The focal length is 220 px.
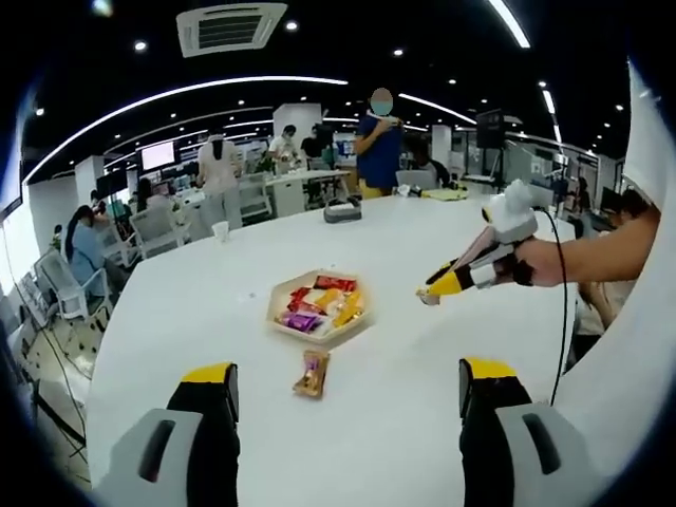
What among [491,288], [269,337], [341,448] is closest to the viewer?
[341,448]

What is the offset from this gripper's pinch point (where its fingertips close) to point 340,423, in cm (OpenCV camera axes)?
(-0.2, 15.8, 10.7)

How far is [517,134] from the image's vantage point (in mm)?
3855

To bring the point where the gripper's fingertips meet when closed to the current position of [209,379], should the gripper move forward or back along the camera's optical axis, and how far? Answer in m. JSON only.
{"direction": "back", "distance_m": 0.049}

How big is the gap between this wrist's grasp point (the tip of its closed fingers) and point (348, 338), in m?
0.260

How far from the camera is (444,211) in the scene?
1063 mm

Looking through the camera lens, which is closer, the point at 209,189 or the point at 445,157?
the point at 209,189

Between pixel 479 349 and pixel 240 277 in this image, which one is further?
pixel 240 277

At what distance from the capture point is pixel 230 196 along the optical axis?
2.003 metres

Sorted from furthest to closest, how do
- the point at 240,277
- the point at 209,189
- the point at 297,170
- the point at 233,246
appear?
the point at 297,170 → the point at 209,189 → the point at 233,246 → the point at 240,277

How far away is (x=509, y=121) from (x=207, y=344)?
687.2cm

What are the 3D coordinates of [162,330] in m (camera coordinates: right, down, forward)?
(-0.416, 0.160, 0.366)

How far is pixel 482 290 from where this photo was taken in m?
0.456

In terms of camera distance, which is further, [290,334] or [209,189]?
[209,189]

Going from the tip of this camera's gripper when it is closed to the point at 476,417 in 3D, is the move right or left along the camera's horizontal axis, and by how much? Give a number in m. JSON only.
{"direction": "right", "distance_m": 0.054}

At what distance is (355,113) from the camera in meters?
5.070

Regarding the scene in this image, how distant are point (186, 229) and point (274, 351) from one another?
6.499 ft

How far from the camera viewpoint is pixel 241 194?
249.8cm

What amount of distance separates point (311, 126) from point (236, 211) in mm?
4119

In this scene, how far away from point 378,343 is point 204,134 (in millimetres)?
6689

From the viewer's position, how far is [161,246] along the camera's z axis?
1.537 metres

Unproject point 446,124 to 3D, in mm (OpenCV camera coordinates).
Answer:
(2698, -3590, 4687)

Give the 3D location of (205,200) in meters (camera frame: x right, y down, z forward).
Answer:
(-1.476, -0.634, 1.992)

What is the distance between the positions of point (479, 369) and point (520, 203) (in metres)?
0.233

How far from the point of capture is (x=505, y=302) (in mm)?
407

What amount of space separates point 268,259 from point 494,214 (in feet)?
1.970

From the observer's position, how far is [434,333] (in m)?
0.363
